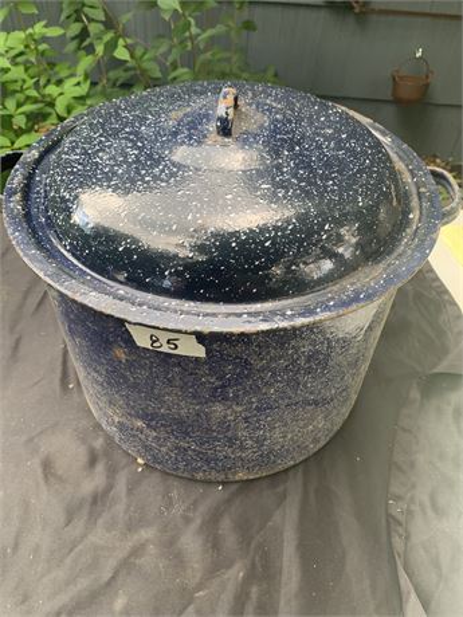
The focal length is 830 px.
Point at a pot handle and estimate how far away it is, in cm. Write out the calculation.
Location: (452, 192)
Edges: (440, 168), (454, 217)
Size in pixels = sqrt((454 - 440)**2 + (217 - 168)**2) = 51 px
True size ~ 5.2 cm
Depth = focal length * true size / size in pixels = 830 * 5.2 / 51 = 84.6 cm
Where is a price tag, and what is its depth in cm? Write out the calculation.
Location: (167, 341)
Edges: (128, 329), (204, 350)
Size in pixels = sqrt((204 - 128)**2 + (350 - 329)**2) = 79 px
True size ~ 6.5 cm
Depth = focal length * true size / size in pixels = 830 * 6.5 / 79 = 68.3 cm
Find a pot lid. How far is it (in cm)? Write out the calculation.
Location: (220, 192)
Edges: (32, 187), (405, 200)
Size in pixels = sqrt((405 - 32)**2 + (200 - 187)**2) = 373 px
True size ~ 31.1 cm
Depth = focal length * true size / size in pixels = 830 * 31.1 / 373 = 69.2 cm
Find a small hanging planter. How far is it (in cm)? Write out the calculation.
Location: (411, 79)
Edges: (400, 102), (422, 50)
Size in pixels = sqrt((422 - 400)**2 + (102 - 50)**2) = 56 px
True size ~ 9.5 cm
Depth = focal length * true size / size in pixels = 830 * 9.5 / 56 = 140.8 cm
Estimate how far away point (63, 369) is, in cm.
98.1
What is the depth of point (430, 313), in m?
1.071
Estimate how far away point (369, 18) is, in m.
1.347
